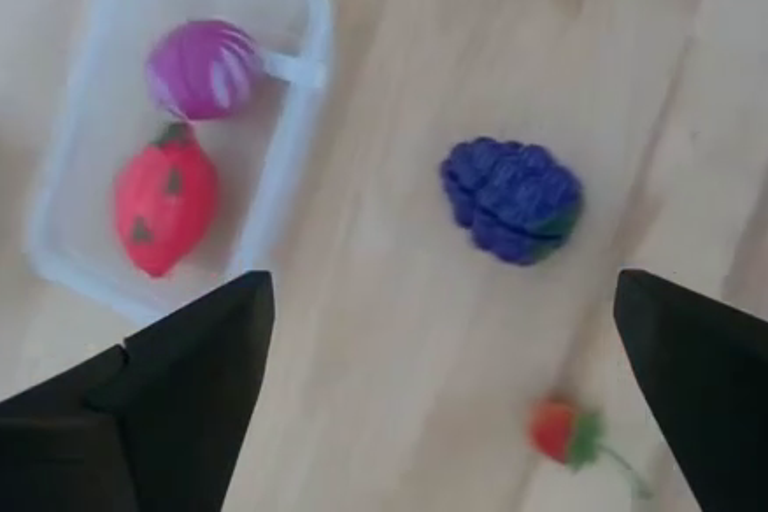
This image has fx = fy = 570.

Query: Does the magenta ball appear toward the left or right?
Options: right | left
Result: left
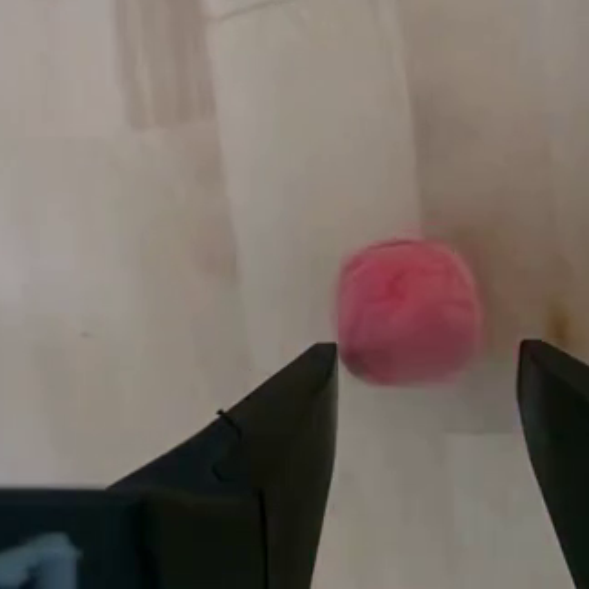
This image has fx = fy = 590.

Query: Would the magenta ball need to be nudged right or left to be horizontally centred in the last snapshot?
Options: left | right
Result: left
